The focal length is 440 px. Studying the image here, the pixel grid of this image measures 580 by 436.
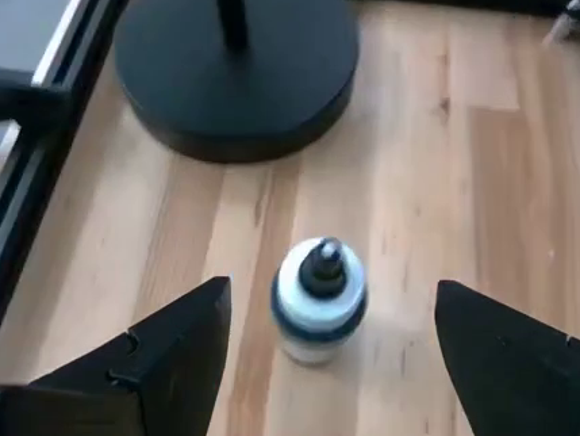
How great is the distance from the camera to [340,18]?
27.8 centimetres

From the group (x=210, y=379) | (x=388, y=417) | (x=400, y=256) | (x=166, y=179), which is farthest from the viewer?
(x=166, y=179)

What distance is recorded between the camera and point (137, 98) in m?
0.253

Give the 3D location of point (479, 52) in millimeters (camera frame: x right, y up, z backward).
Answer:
(132, 115, -301)

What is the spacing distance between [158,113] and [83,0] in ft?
0.402

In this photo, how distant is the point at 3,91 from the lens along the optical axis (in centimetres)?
23.8

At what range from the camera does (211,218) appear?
25.1 cm

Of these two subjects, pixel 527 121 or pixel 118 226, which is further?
pixel 527 121

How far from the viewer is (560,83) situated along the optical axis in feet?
0.945

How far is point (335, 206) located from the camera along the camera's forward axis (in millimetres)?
254

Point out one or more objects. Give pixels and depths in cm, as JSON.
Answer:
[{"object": "wooden bench", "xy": [569, 182], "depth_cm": 25.7}, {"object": "small food coloring bottle", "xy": [319, 301], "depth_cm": 15.1}]

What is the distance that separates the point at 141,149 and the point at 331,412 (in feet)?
0.608

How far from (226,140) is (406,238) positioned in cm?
11.5

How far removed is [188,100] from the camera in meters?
0.252

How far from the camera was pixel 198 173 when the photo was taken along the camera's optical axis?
0.263 meters

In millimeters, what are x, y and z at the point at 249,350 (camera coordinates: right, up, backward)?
(-20, -67, -221)

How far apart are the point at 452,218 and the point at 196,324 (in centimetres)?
20.2

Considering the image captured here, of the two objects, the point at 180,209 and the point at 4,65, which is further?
the point at 4,65
